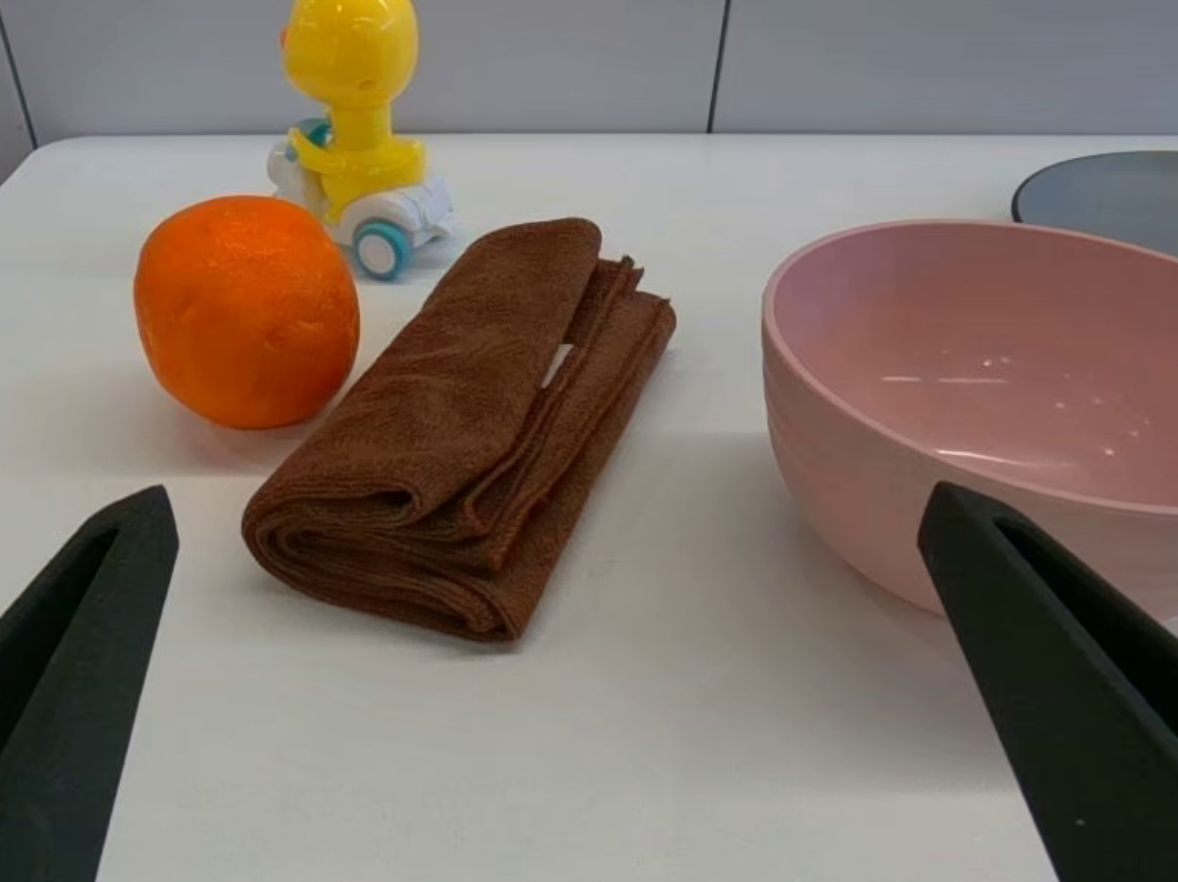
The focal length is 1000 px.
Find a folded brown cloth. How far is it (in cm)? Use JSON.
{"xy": [465, 429], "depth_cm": 29.6}
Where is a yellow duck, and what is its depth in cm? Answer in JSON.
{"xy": [359, 123], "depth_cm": 41.6}
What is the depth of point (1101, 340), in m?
0.305
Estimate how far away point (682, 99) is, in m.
0.576
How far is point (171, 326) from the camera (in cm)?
31.3
